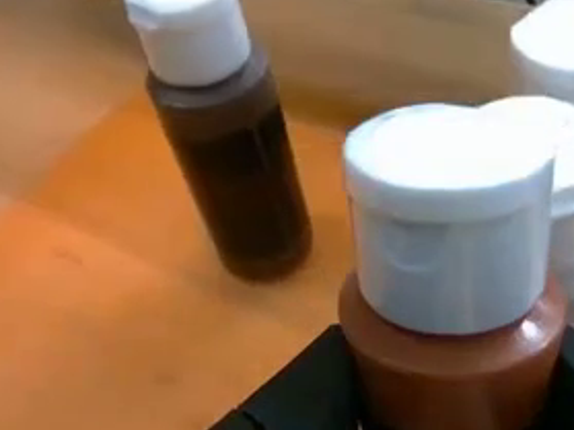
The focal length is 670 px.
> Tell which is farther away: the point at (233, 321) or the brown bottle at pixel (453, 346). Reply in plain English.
The more distant is the point at (233, 321).
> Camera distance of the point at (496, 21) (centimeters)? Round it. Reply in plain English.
I'd estimate 21 centimetres.
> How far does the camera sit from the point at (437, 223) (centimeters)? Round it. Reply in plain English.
Approximately 8 centimetres.
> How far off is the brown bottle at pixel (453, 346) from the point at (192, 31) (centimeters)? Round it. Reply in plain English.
About 11 centimetres apart.
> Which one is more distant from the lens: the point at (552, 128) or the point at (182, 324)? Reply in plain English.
The point at (182, 324) sits farther back.
